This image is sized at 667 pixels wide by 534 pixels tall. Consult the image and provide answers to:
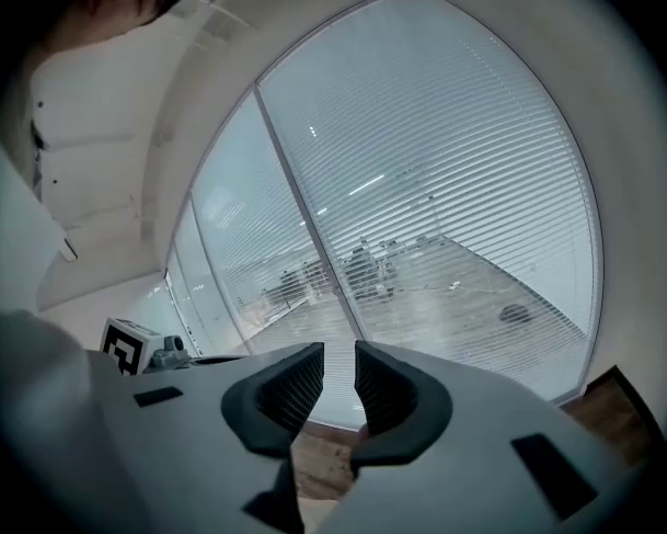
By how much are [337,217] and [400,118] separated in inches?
16.60

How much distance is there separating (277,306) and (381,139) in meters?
0.933

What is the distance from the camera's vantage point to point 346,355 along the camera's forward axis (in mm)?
773

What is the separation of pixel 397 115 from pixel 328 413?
174.8cm

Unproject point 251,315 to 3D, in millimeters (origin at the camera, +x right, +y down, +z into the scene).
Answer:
(-579, 342, 1082)

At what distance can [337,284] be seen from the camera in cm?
68.6

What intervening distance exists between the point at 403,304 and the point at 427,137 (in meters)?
0.584

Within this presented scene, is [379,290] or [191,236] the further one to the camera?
[191,236]

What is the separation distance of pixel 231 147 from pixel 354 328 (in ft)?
4.153

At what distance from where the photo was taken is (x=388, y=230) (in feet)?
1.781

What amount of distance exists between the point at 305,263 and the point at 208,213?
98.6 cm

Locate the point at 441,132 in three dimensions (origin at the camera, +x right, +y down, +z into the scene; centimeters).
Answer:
(34.0, -42.3, 36.8)

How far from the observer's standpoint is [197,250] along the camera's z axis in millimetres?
1324

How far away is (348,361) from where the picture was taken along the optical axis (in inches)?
30.62

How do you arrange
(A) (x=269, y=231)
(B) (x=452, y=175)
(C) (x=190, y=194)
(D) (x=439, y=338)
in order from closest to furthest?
(B) (x=452, y=175)
(D) (x=439, y=338)
(A) (x=269, y=231)
(C) (x=190, y=194)

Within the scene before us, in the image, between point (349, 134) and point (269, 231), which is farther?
point (269, 231)

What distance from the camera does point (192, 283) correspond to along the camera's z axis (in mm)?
1631

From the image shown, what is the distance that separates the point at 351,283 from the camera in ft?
2.174

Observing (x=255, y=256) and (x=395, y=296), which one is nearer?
(x=395, y=296)

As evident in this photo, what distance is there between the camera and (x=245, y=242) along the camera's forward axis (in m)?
0.913

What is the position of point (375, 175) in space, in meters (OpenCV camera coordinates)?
(0.142, -0.313, 0.512)

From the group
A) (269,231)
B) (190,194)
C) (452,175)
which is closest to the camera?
(452,175)

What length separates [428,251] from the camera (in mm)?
496
